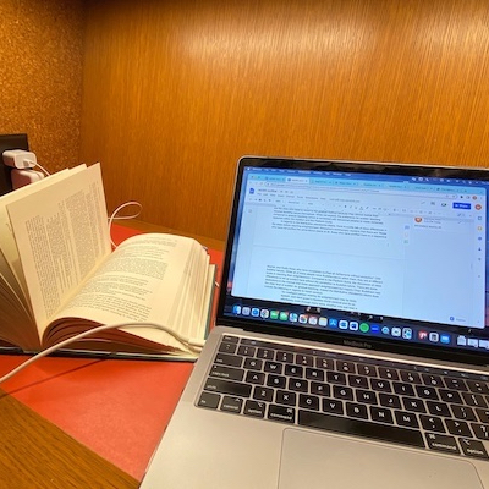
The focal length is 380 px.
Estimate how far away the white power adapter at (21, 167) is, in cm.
80.9
